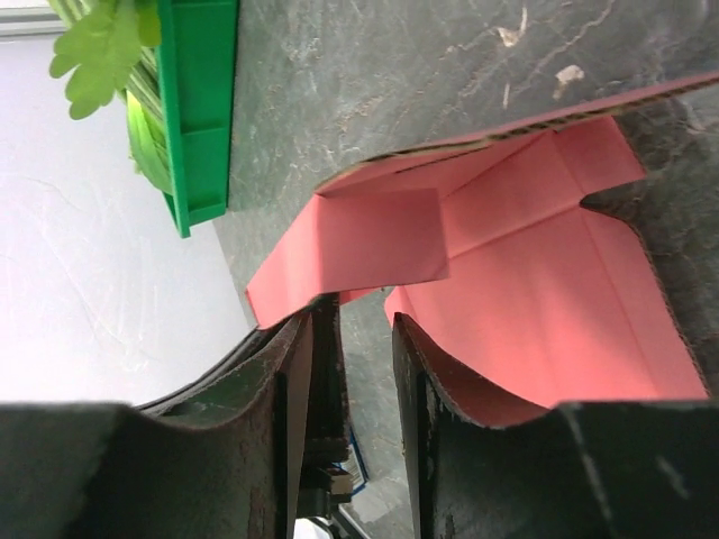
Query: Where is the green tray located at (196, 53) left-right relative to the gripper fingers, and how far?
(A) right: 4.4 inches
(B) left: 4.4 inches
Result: B
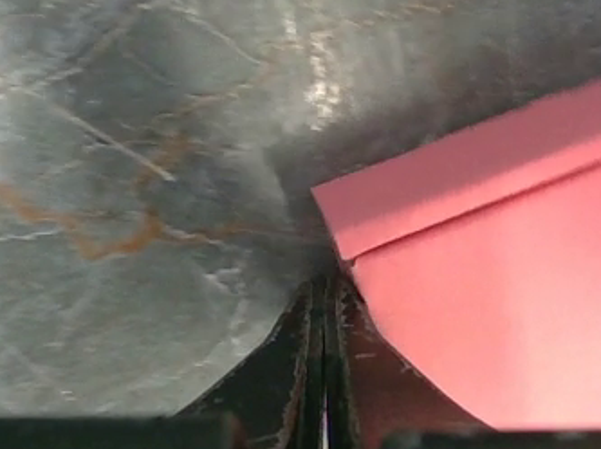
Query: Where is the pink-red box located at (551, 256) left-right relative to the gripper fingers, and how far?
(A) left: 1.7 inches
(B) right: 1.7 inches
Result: B
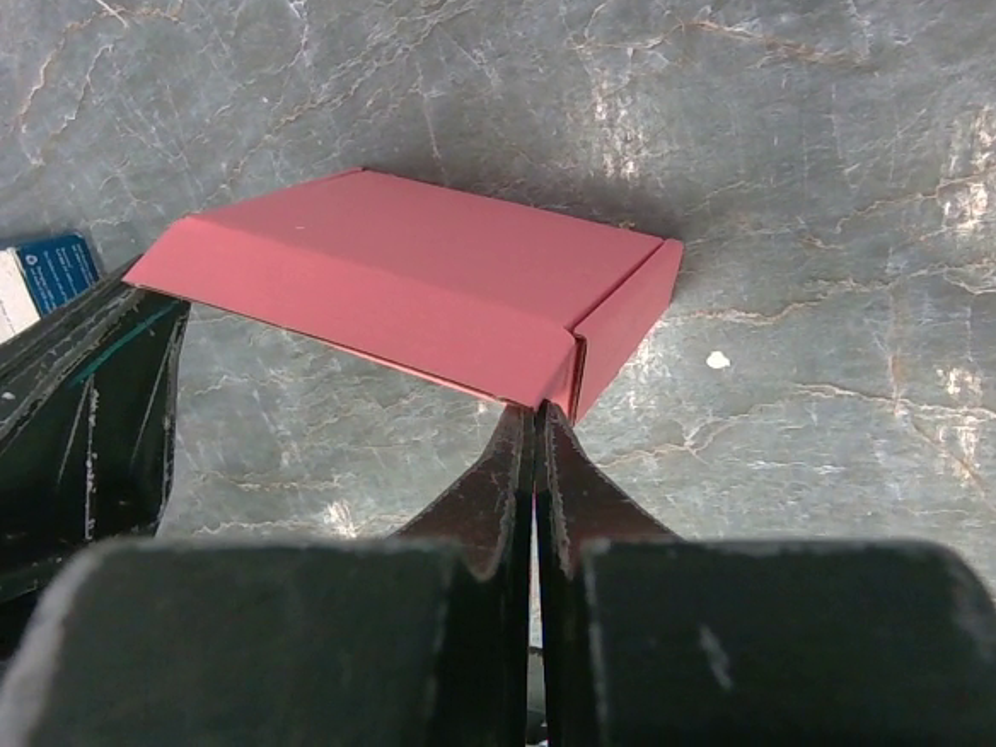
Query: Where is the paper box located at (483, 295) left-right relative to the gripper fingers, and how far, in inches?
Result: left: 0.5 inches
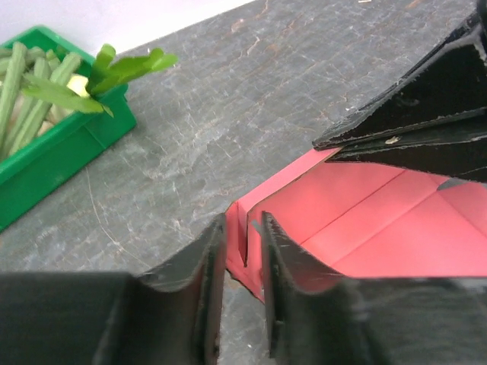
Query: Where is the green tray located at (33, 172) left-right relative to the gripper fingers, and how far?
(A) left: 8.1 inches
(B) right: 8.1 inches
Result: A
